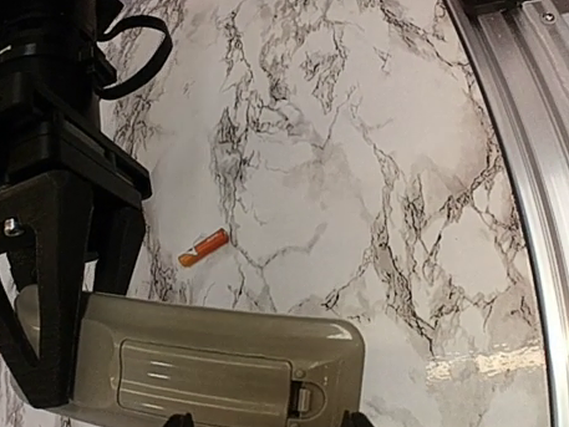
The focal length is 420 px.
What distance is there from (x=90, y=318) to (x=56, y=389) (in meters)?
0.028

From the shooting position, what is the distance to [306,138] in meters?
0.324

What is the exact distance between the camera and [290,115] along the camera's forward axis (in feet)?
1.114

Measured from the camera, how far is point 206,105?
0.387 meters

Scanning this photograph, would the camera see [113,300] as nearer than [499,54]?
Yes

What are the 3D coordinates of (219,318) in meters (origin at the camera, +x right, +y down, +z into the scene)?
(-0.020, 0.032, 0.127)

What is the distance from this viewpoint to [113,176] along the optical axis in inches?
6.05

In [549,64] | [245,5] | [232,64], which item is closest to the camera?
[549,64]

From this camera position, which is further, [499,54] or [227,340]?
[499,54]

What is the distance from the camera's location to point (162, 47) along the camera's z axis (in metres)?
0.183

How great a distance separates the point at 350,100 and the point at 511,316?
198mm

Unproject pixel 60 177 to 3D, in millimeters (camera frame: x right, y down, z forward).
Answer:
(-70, -11, 118)

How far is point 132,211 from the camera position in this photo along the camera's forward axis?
0.547ft

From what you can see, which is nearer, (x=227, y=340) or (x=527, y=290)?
(x=227, y=340)

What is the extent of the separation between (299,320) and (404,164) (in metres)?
0.186

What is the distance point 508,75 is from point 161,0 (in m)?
0.459

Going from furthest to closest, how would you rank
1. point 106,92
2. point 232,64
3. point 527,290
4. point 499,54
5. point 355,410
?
point 232,64
point 499,54
point 527,290
point 106,92
point 355,410

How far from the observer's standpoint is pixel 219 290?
1.000 ft

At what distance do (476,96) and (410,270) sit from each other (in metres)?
0.136

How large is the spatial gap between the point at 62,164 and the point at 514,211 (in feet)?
0.804

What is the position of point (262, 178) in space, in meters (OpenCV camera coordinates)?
(-0.017, -0.027, 0.327)

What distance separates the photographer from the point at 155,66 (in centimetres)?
17.6

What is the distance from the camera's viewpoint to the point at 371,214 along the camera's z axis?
0.912ft
